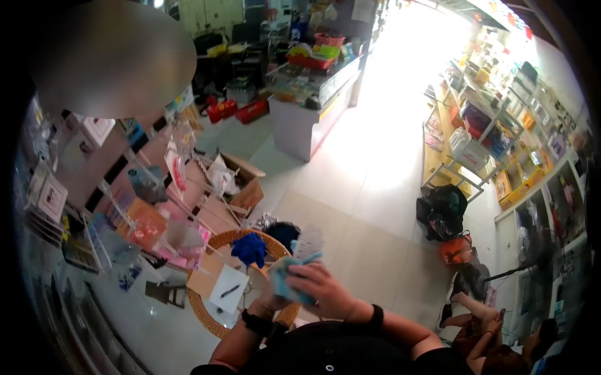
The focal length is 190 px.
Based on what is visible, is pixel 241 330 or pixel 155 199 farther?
pixel 155 199

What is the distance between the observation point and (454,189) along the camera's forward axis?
1.466 meters

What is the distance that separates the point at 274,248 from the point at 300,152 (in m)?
1.040

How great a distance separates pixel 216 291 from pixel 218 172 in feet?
1.831

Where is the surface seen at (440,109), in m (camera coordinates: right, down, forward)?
(1.579, -1.082, 1.677)

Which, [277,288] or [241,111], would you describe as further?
[241,111]

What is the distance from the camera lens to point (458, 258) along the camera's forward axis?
1.159 meters

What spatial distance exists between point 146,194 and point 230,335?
42.3cm

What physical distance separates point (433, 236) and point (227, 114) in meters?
2.579

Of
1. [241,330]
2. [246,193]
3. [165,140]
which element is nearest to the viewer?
[241,330]

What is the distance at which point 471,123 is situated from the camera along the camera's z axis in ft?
3.384

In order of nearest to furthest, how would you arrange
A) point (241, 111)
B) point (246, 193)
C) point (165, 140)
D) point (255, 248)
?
point (165, 140) < point (255, 248) < point (246, 193) < point (241, 111)

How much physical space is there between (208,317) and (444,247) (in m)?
1.768

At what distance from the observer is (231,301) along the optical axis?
0.750 metres

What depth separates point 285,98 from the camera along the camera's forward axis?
1.290m

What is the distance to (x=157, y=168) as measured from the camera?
0.365 meters

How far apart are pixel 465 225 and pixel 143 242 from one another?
5.067m

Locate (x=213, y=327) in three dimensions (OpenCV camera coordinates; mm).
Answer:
(-435, 594, 679)

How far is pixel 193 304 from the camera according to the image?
0.718 m

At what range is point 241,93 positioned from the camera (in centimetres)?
208.9

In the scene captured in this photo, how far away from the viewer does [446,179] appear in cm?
158.6

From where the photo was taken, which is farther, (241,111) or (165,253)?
(241,111)

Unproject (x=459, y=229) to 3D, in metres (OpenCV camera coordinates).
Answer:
(1.291, 0.239, 1.243)
